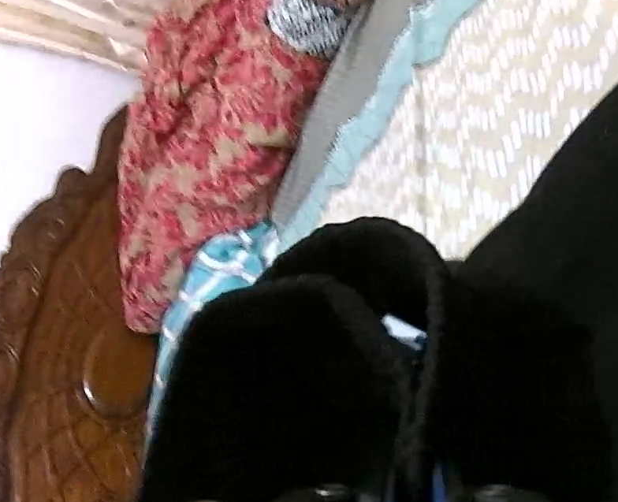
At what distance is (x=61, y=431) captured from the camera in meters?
1.046

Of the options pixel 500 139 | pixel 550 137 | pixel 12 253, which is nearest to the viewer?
pixel 550 137

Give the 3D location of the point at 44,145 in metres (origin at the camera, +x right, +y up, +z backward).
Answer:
(-0.719, 0.297, -1.461)

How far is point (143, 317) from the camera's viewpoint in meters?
1.162

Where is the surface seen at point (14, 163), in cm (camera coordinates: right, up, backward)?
(-78.2, 24.6, -140.5)

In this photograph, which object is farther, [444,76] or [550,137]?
[444,76]

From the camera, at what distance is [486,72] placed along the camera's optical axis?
0.359 meters

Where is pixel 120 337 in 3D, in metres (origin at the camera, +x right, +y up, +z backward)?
(-0.396, -0.169, -1.172)

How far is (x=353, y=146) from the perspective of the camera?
62.1cm

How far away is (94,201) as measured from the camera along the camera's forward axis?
1333 mm

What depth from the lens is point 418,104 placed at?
455 millimetres

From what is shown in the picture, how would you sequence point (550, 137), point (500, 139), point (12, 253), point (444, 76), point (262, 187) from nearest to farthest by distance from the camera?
point (550, 137) < point (500, 139) < point (444, 76) < point (262, 187) < point (12, 253)

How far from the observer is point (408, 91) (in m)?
0.481

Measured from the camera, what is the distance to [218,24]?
3.647 ft

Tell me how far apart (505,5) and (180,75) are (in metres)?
0.934

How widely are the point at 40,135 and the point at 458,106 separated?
1.393 m

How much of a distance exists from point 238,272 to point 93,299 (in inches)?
17.19

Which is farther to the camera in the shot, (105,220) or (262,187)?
(105,220)

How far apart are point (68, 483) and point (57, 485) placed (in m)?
0.025

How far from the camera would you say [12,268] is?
1180 millimetres

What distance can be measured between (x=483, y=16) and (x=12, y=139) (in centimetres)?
141.4

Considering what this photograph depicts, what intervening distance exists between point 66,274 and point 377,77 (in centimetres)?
87.9

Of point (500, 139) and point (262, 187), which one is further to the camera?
point (262, 187)
